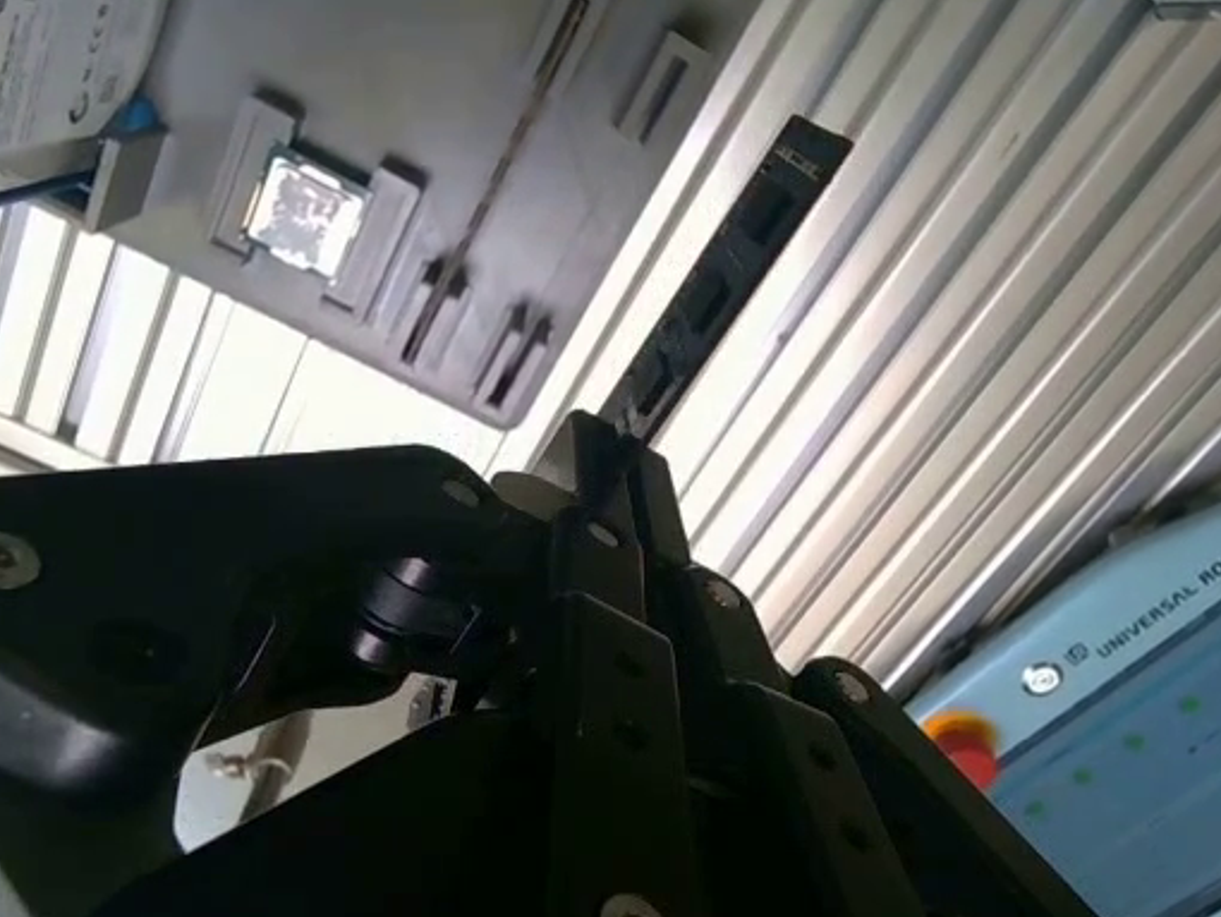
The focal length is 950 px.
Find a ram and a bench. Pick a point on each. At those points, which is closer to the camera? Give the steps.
Ram: pixel (731, 259), depth ~ 13.9 cm
Bench: pixel (961, 295), depth ~ 36.0 cm
Comparison: 13.9 < 36.0
Closer to the camera: ram
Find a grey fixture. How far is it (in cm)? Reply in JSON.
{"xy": [408, 70], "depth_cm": 31.8}
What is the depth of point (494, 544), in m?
0.110
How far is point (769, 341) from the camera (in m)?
0.370
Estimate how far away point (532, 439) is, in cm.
39.1
